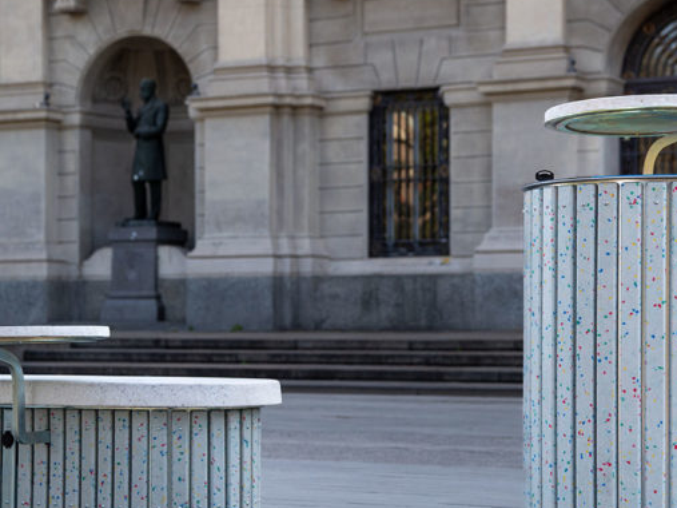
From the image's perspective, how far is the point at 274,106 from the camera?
2602cm

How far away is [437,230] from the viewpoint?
26.0 m

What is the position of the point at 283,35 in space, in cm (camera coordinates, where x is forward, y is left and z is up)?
(2642, 91, 361)

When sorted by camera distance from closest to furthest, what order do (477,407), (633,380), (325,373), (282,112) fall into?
(633,380), (477,407), (325,373), (282,112)

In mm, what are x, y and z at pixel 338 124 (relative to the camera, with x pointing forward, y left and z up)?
(26489, 0, 2142)

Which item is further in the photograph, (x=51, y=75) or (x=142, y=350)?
(x=51, y=75)

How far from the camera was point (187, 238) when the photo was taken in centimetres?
2853

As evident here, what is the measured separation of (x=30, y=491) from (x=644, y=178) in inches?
126

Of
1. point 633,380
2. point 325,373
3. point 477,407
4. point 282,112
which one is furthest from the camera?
point 282,112

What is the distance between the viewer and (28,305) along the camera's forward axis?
91.4ft

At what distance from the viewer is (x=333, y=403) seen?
1841 cm

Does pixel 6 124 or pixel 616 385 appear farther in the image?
pixel 6 124

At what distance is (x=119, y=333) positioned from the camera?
25017 mm

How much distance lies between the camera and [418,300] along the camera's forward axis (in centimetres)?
2559

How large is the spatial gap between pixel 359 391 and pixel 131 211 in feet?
36.1

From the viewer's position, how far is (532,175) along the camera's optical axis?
24.5 m

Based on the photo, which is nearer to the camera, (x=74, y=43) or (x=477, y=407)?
(x=477, y=407)

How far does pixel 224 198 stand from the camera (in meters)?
26.3

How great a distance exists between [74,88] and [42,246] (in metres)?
2.87

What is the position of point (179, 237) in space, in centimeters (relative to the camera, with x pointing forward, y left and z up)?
(2787, 278, 29)

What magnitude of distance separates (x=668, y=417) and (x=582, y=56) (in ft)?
62.3

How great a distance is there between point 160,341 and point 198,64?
20.1 ft

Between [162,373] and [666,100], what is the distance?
630 inches
